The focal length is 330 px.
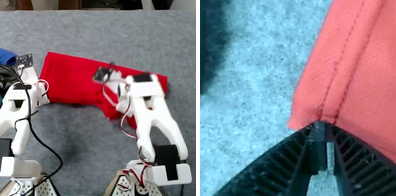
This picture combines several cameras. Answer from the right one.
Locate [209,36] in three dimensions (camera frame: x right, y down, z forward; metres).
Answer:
(-0.032, -0.023, 0.125)

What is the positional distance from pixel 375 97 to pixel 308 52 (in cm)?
3.1

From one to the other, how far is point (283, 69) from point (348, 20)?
31 millimetres

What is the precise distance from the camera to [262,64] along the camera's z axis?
12.6 centimetres

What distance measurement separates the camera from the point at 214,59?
0.127 meters

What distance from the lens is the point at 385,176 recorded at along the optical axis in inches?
3.52

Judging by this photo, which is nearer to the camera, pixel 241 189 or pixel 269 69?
pixel 241 189

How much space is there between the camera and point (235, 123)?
13.1cm

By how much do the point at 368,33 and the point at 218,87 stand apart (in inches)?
2.35

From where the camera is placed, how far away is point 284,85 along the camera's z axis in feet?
0.417

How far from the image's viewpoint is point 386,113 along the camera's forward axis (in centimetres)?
12.4

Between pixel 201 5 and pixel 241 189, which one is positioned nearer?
pixel 241 189

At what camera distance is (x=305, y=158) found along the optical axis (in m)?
0.105

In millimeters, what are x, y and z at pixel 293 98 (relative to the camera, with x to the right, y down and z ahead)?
(-2, 0, 128)

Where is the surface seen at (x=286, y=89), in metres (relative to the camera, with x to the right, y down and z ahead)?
(-0.004, -0.003, 0.127)

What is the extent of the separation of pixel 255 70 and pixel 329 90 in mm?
29

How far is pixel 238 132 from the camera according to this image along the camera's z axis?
0.432ft

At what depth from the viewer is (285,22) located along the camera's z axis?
123 millimetres

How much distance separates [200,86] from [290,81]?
1.26 inches

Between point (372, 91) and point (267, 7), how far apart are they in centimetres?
5.0
